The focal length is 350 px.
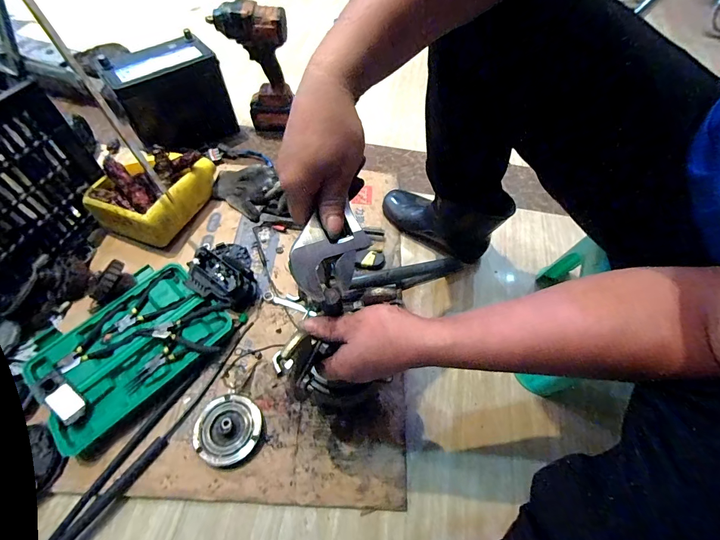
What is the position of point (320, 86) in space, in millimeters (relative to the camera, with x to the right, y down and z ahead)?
(-29, -136, 259)

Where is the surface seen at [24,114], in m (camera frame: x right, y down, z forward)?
(-0.589, -0.274, 0.612)

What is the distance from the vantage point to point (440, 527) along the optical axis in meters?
0.507

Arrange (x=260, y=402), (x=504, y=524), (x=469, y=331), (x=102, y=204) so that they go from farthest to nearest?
(x=102, y=204) → (x=260, y=402) → (x=504, y=524) → (x=469, y=331)

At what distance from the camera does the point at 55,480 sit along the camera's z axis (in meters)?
0.525

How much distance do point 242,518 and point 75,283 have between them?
527mm

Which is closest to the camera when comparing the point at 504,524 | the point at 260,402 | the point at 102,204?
the point at 504,524

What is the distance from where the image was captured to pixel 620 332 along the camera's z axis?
261mm

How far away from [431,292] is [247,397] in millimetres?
389

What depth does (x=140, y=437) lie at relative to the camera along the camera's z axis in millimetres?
553

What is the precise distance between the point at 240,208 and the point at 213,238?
0.101 meters

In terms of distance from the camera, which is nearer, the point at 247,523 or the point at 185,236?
the point at 247,523

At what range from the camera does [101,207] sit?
0.689 m

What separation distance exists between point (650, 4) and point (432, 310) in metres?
1.145

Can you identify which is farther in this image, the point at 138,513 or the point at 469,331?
the point at 138,513

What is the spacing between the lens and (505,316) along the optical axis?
295 mm

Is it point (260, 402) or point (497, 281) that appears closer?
point (260, 402)

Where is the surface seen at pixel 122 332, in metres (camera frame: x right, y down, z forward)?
(-0.432, 0.113, 0.634)

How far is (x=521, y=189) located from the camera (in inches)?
33.87

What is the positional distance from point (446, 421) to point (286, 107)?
2.692ft

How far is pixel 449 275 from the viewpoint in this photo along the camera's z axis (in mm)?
720

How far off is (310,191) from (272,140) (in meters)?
0.735

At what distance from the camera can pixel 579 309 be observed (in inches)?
11.02
